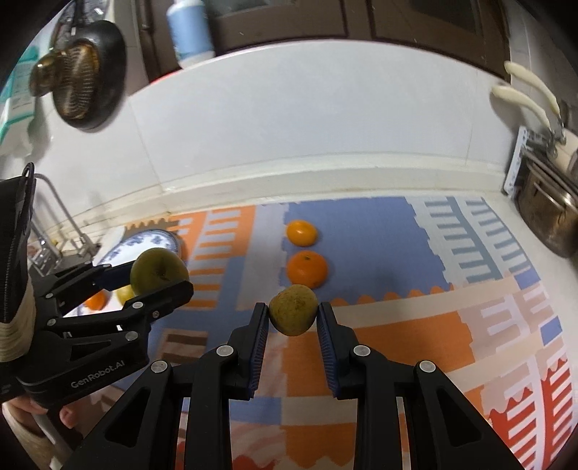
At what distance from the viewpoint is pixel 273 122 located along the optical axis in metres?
0.290

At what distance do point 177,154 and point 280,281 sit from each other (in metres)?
0.281

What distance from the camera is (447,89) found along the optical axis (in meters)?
0.218

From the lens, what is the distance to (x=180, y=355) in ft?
0.611

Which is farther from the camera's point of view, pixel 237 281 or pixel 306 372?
pixel 237 281

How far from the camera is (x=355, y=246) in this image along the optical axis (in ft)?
0.864

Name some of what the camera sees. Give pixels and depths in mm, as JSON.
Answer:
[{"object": "small yellow-green fruit", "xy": [293, 314], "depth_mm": 110}]

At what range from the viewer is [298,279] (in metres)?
0.216

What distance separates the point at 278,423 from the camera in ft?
0.449

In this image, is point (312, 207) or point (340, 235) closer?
point (340, 235)

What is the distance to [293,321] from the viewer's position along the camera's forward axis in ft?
0.362

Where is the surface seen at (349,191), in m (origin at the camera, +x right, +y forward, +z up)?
(0.093, 0.350, 0.094)

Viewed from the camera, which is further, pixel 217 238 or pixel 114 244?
pixel 114 244

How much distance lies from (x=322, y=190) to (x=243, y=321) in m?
0.243

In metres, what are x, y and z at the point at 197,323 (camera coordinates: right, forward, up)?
(-0.101, 0.213, -0.080)

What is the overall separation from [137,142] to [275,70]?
0.876 feet

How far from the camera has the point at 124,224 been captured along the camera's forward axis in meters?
0.393

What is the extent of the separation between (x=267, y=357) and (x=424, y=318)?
6.08 inches
